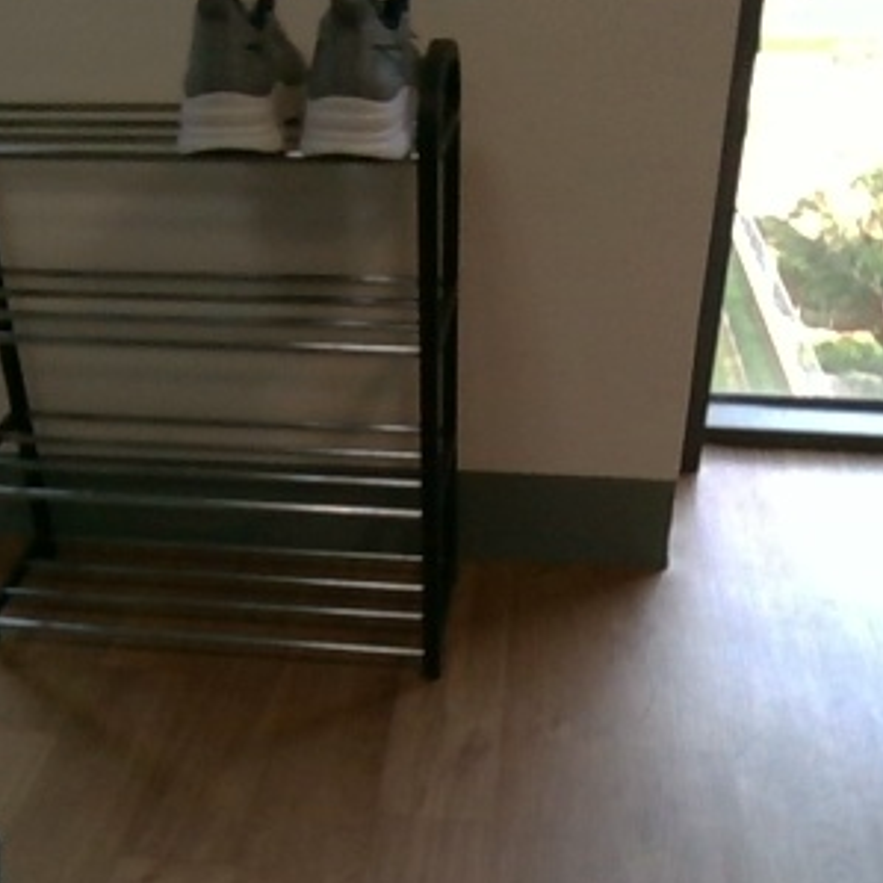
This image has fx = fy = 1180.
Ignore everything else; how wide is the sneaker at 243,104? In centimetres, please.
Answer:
9 cm
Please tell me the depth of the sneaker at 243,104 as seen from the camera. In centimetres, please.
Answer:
93 cm
